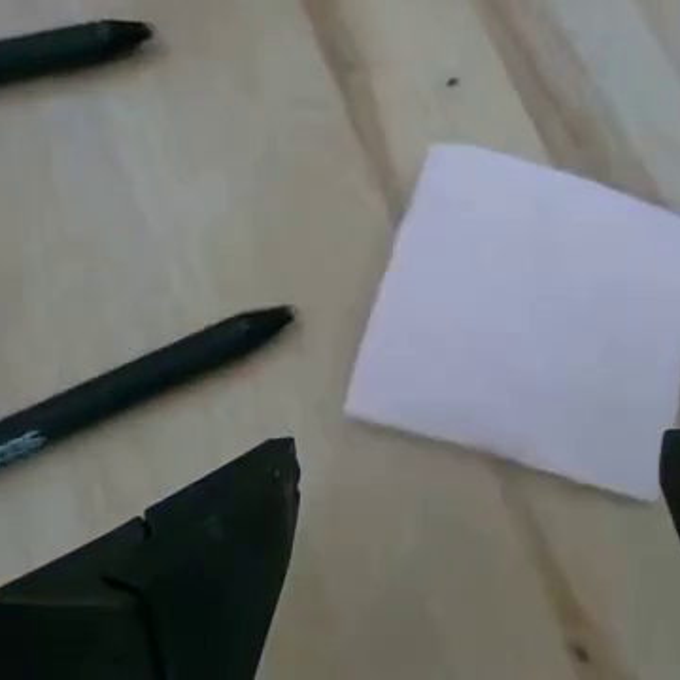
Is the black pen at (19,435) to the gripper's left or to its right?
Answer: Left.
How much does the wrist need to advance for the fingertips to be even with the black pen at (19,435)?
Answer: 1.0 in.
